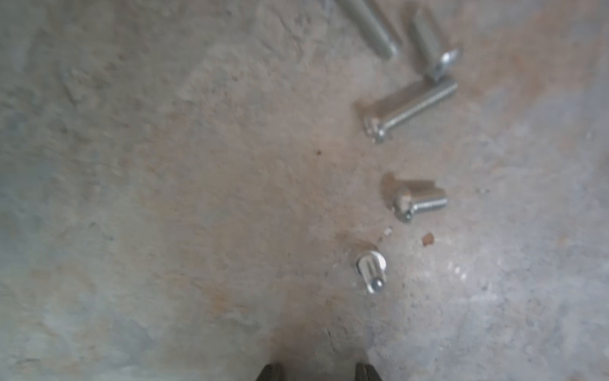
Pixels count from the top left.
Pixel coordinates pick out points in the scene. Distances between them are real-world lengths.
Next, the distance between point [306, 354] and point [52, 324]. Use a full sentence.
Taking depth into account, point [306, 354] and point [52, 324] are 8.4 cm apart.
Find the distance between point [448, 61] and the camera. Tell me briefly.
Point [448, 61] has a depth from the camera of 6.2 cm.
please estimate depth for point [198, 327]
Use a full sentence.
From the look of it, point [198, 327] is 8.4 cm from the camera.
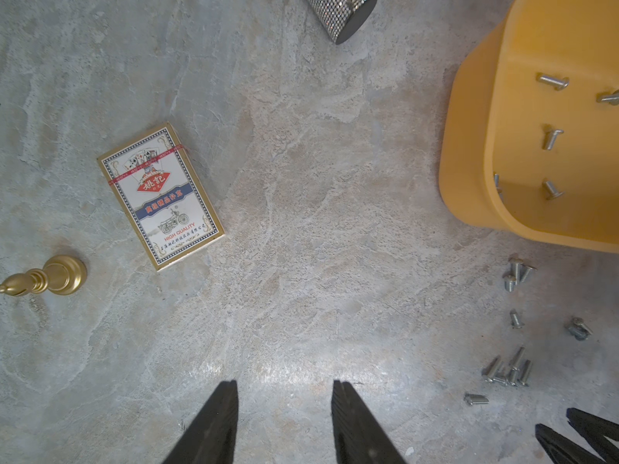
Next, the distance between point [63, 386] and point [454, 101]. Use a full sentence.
Taking depth into account, point [63, 386] and point [454, 101] are 38.0 cm apart.
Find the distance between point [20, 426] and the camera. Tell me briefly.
Point [20, 426] has a depth from the camera of 18.4 cm.
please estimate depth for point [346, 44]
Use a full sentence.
From the look of it, point [346, 44] is 22.0 cm from the camera.
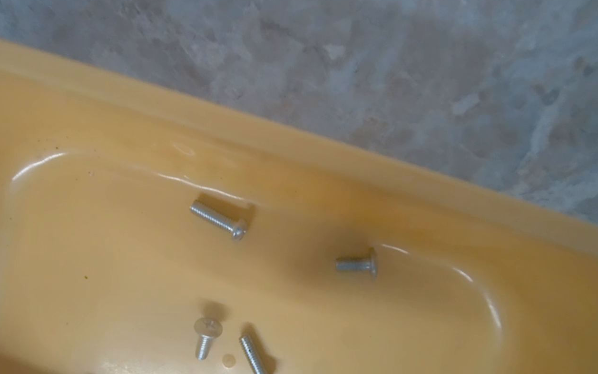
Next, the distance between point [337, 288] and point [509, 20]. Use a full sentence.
Taking depth into account, point [337, 288] and point [509, 20] are 11.2 cm apart.
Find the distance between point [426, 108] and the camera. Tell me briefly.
Point [426, 108] has a depth from the camera of 13.8 cm.
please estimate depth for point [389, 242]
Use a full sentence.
From the look of it, point [389, 242] is 13.0 cm from the camera.
